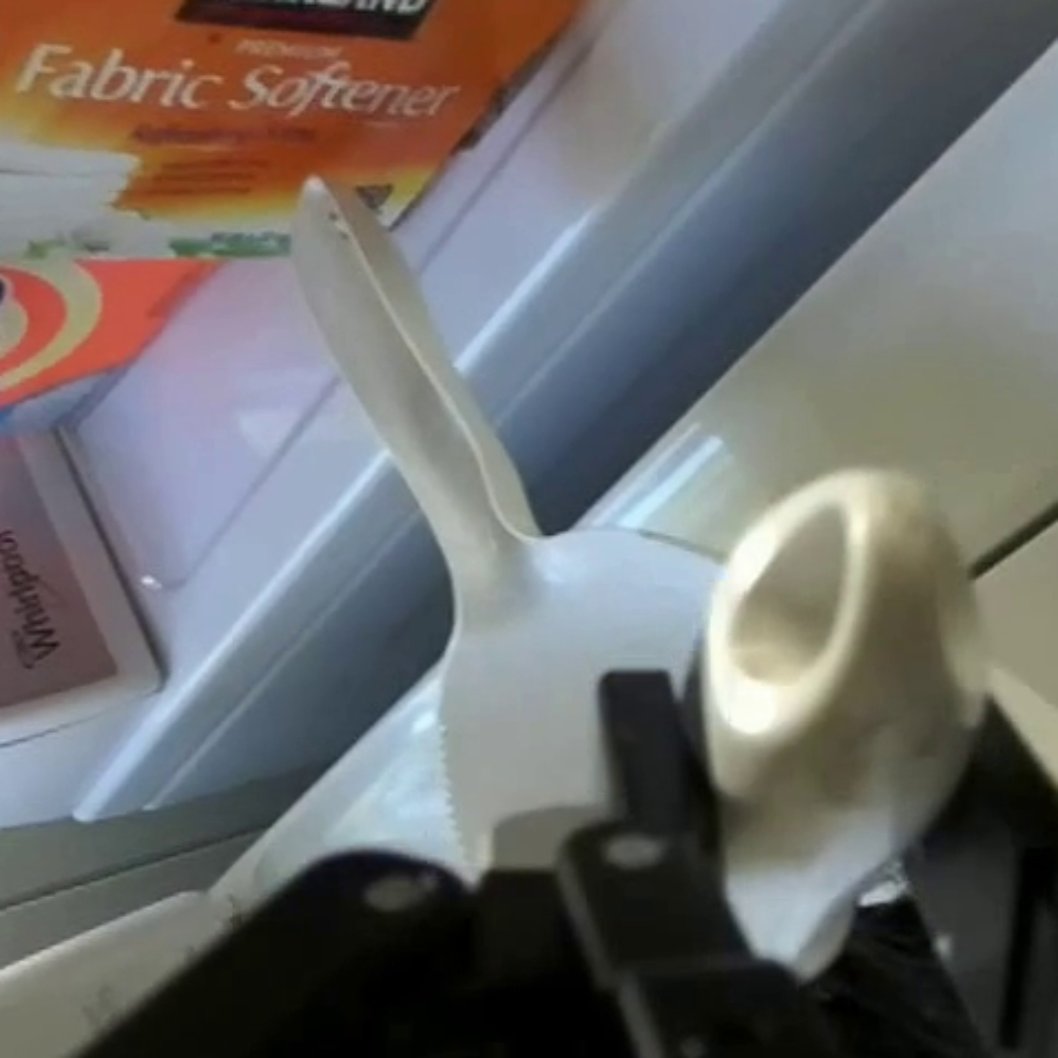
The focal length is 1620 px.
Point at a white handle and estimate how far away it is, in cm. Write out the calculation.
Location: (839, 671)
Edge pixels: (706, 739), (986, 699)
Size in the image = sqrt((986 - 706)**2 + (739 - 699)**2) = 283 px
True size ~ 2.6 cm
Depth = focal length * true size / size in the image = 1620 * 2.6 / 283 = 14.9 cm
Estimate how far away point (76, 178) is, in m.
0.439
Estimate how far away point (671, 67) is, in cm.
46.2
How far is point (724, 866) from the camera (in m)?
0.158
